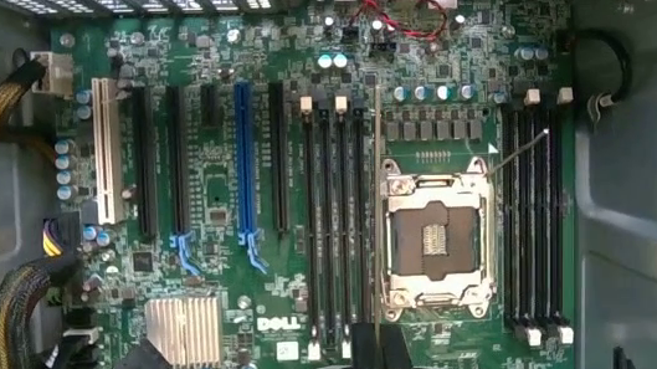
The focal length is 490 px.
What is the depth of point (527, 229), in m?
0.311
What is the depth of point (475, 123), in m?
0.303
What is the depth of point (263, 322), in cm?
30.9
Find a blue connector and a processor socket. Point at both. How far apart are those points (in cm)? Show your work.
Blue connector: at (244, 92), depth ≈ 29.4 cm
Processor socket: at (439, 214), depth ≈ 30.9 cm
Gap across the image ≈ 14.2 cm
Depth gap = 30.9 − 29.4 = 1.5 cm
Distance = √(gap across the image² + depth gap²) = √(14.2² + 1.5²) = 14.3 cm
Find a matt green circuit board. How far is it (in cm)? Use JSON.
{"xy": [453, 93], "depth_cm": 30.8}
